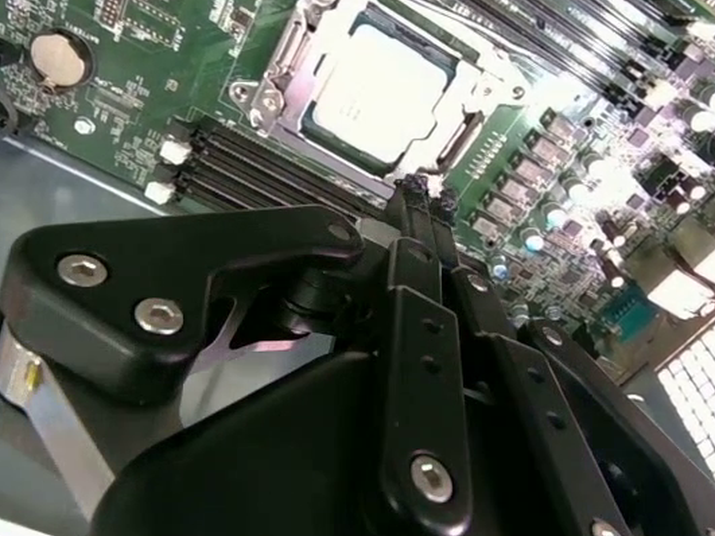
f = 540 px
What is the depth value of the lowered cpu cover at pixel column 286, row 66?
7.9 inches
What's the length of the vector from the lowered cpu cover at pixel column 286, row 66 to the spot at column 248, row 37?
0.7 inches
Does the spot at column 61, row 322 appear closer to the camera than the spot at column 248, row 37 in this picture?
yes
